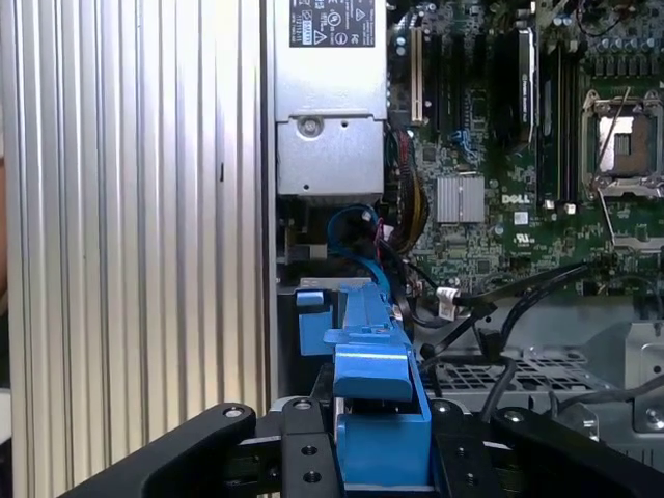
**Is it the case that pixel (591, 421) is closer to the camera than pixel (548, 133)? Return a boolean.**
true

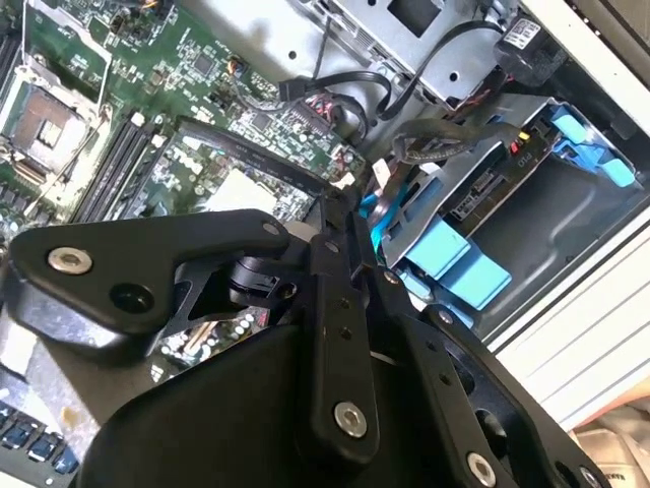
**Is it the case that pixel (60, 25) is closer to the camera than pixel (133, 249)? Return a boolean.**
false

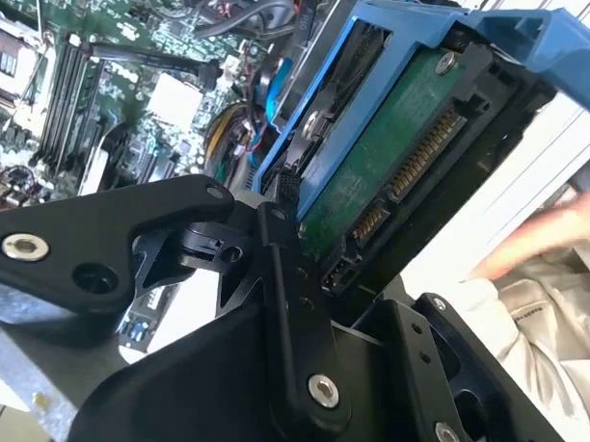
**Is it the case that pixel (297, 86) is closer to the camera than pixel (227, 242)? Return a boolean.**
false

